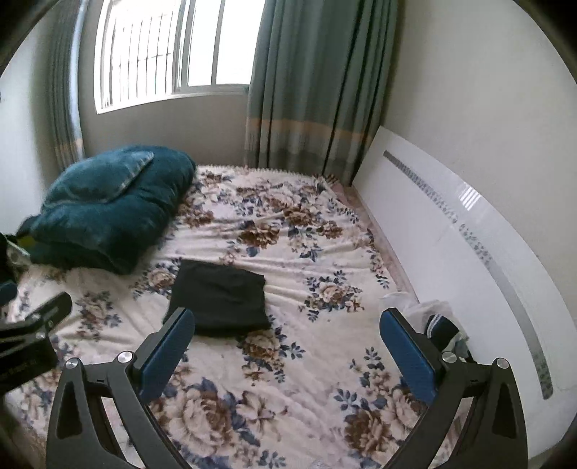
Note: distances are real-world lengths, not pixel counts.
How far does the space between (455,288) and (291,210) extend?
2.534ft

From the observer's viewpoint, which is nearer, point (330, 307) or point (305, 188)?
point (330, 307)

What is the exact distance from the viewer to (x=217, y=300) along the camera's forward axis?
0.60m

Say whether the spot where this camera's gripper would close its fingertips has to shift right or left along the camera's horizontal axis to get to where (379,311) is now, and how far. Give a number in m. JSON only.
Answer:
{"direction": "right", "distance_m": 0.295}

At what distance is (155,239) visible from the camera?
2.368 ft

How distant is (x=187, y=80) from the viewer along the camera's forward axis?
3.730ft

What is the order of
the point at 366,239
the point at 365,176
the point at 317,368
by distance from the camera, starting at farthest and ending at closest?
the point at 365,176 → the point at 366,239 → the point at 317,368

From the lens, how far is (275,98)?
1.14 m

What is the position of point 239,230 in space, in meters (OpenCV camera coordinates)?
(-0.194, -0.053, 0.867)

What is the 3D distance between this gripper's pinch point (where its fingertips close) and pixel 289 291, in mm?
577

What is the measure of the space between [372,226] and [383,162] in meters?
0.41

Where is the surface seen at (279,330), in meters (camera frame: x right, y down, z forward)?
(-0.026, 0.245, 0.593)

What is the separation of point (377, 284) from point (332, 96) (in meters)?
1.14

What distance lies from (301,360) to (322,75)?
1.47 metres

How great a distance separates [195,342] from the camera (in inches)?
20.62

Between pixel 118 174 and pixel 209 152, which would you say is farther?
pixel 209 152

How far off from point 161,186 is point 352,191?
1.13 meters

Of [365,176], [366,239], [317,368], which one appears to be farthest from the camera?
[365,176]

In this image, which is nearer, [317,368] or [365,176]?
[317,368]

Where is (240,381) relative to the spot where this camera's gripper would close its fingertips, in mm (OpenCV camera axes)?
(-122, 309, 339)

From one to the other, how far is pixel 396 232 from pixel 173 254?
968 millimetres

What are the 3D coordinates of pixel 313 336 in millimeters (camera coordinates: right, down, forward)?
(72, 264, 589)

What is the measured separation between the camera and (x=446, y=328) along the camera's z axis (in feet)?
1.64

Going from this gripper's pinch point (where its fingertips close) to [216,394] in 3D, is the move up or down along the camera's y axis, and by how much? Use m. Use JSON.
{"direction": "down", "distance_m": 0.332}

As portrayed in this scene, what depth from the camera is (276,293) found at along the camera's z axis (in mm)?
687

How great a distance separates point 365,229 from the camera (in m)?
0.99

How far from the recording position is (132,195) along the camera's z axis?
2.225 feet
